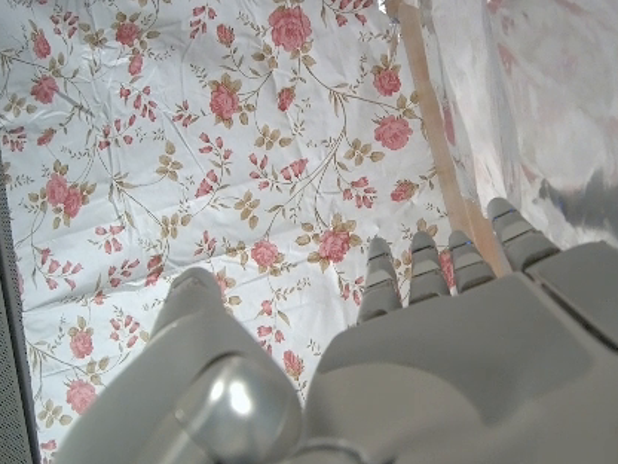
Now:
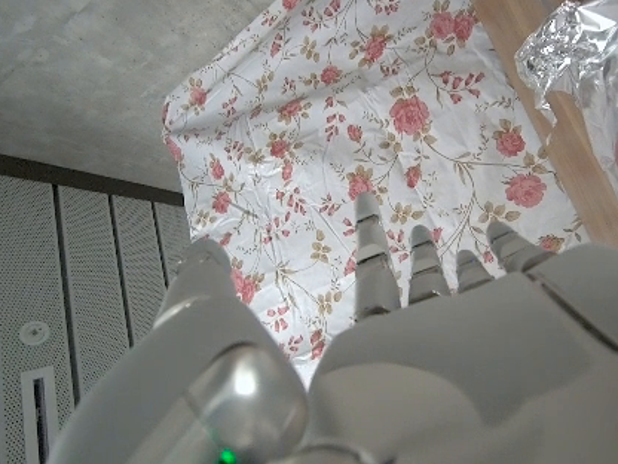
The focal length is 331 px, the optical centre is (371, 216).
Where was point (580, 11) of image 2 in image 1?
out of view
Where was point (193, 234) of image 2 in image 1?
[1, 123]
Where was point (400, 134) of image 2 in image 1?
[277, 48]
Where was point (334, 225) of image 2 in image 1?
[189, 139]
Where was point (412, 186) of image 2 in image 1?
[283, 109]
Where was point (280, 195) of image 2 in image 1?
[124, 93]
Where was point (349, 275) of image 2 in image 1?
[201, 198]
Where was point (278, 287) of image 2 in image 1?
[112, 202]
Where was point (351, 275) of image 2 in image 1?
[204, 198]
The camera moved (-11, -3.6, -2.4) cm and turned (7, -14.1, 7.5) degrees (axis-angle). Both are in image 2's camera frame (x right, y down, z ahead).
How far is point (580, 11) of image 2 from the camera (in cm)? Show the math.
Same point in image 1: out of view, so can't triangulate
Depth ≈ 24.5 cm
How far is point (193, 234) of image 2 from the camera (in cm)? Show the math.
Same point in image 1: (1, 123)
Lens distortion: small, but non-square pixels can throw off triangulation
Depth ≈ 90.3 cm
